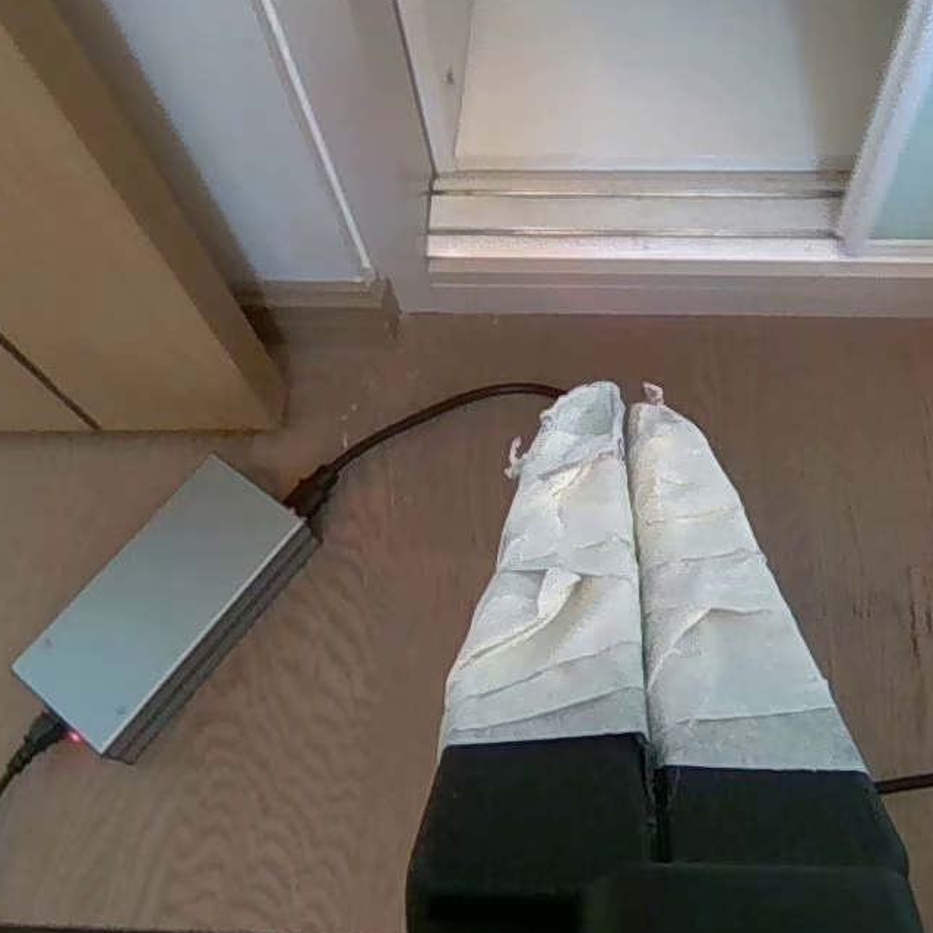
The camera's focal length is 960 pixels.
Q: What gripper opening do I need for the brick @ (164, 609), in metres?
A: 0.113 metres.
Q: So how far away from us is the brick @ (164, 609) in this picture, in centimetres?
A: 70.4 centimetres.
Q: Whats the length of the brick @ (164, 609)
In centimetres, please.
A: 21.4 centimetres.
